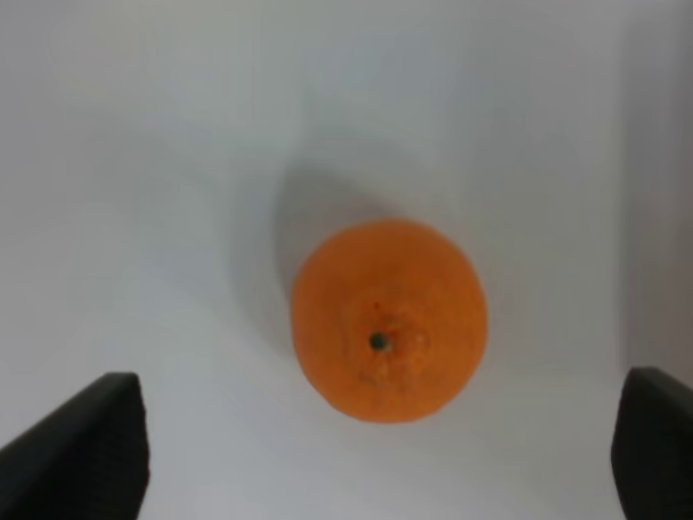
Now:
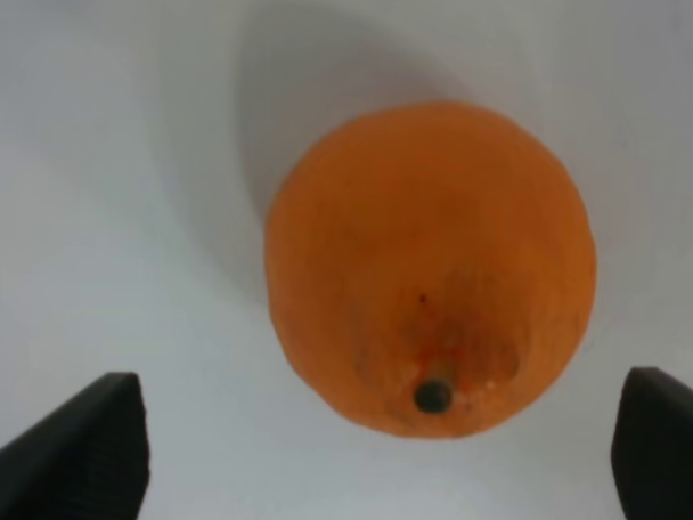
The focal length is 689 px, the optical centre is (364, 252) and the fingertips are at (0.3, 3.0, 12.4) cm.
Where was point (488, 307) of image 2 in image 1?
[412, 311]
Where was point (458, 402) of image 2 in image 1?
[398, 363]
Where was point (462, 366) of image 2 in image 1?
[398, 340]
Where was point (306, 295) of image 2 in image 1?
[315, 319]
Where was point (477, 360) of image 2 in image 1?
[406, 337]
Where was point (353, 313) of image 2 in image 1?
[341, 320]
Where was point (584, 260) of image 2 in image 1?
[472, 302]
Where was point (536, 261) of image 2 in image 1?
[440, 294]
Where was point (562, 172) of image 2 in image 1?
[460, 254]
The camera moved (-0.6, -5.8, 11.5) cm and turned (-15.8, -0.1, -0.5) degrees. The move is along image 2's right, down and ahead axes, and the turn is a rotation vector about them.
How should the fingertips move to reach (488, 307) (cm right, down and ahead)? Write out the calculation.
Match in image 1: (412, 311)
Lens distortion: small
With the camera's turn undone = (412, 311) rotated by (15.8, 0.1, 0.5) degrees = (414, 120)
Shift in y = 120 − 307 = -187 px
Pixels from centre = 120 − 252 = -132 px
Depth = (focal length × move down − pixels from centre × move ahead) ÷ shift = (689 × (-5.8) − (-132) × 11.5) ÷ (-187) = (-3996.2 − (-1518)) ÷ (-187) = -2478.2 ÷ (-187) = 13.3 cm
Right of the camera = (x − centre x) × depth ÷ focal length = (488 − 364) × 13.3 ÷ 689 = 2.4 cm
Down from the camera = (y − centre y) × depth ÷ focal length = (307 − 252) × 13.3 ÷ 689 = 1.1 cm
From the fingertips = (right, down, depth) − fingertips = (2.4, 1.1, 13.3) − (0.3, 3.0, 12.4) = (2.1, -1.9, 0.9) cm
Between the fingers? no
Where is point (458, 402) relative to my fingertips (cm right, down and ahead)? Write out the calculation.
Match in image 1: (398, 363)
Lens distortion: small
With the camera's turn undone = (398, 363) rotated by (15.8, 0.1, 0.5) degrees = (399, 172)
Shift in y = 172 − 402 = -230 px
Pixels from centre = 172 − 252 = -80 px
Depth = (focal length × move down − pixels from centre × move ahead) ÷ shift = (689 × (-5.8) − (-80) × 11.5) ÷ (-230) = (-3996.2 − (-920)) ÷ (-230) = -3076.2 ÷ (-230) = 13.4 cm
Right of the camera = (x − centre x) × depth ÷ focal length = (458 − 364) × 13.4 ÷ 689 = 1.8 cm
Down from the camera = (y − centre y) × depth ÷ focal length = (402 − 252) × 13.4 ÷ 689 = 2.9 cm
From the fingertips = (right, down, depth) − fingertips = (1.8, 2.9, 13.4) − (0.3, 3.0, 12.4) = (1.5, -0.1, 1.0) cm
Between the fingers? maybe
